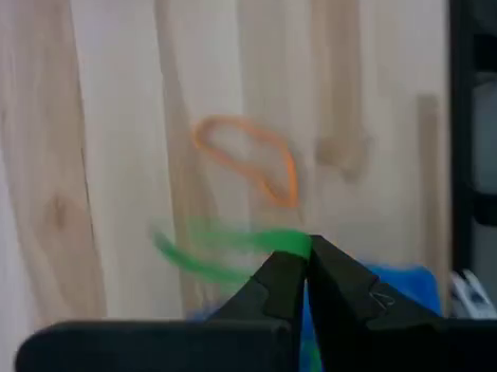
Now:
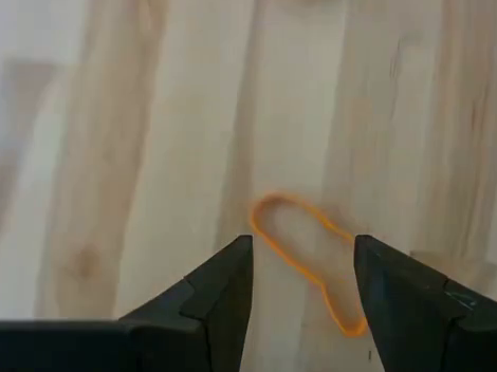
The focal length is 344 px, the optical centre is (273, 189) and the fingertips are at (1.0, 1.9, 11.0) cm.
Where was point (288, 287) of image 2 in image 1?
[234, 185]
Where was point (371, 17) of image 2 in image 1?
out of view
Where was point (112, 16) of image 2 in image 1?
out of view
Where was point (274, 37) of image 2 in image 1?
out of view
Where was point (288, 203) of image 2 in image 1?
[220, 123]
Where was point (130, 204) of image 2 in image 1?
[84, 152]
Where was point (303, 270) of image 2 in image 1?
[243, 171]
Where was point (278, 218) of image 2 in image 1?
[215, 135]
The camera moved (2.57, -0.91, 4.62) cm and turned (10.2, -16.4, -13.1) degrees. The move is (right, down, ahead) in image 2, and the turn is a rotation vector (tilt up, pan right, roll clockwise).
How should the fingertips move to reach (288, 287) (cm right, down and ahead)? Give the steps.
In image 1: (234, 185)
Lens distortion: small
With the camera's turn undone = (234, 185) rotated by (-10.2, 16.4, 13.1) degrees = (328, 249)
Parallax in x = 328 - 288 = 40 px
Pixels from centre = 328 - 273 = 55 px
Depth = (focal length * move right - pixels from centre * move ahead) / parallax = (344 * 2.57 - 55 * 4.62) / 40 = (884.08 - 254.1) / 40 = 629.98 / 40 = 15.7 cm
Right of the camera = (x - centre x) * depth / focal length = (288 - 273) * 15.7 / 344 = 0.7 cm
Down from the camera = (y - centre y) * depth / focal length = (287 - 189) * 15.7 / 344 = 4.5 cm
Offset = (right, down, depth) - fingertips = (0.7, 4.5, 15.7) - (1.0, 1.9, 11.0) = (-0.3, 2.6, 4.7) cm
Would the fingertips close on that exact spot? no
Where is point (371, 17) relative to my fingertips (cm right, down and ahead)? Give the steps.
In image 1: out of view, so can't triangulate
Depth ≈ 16.3 cm
Right of the camera = (x - centre x) * depth / focal length = (371 - 273) * 16.3 / 344 = 4.6 cm
Down from the camera = (y - centre y) * depth / focal length = (17 - 189) * 16.3 / 344 = -8.2 cm
Offset = (right, down, depth) - fingertips = (4.6, -8.2, 16.3) - (1.0, 1.9, 11.0) = (3.6, -10.1, 5.3) cm
Would the fingertips close on that exact spot? no
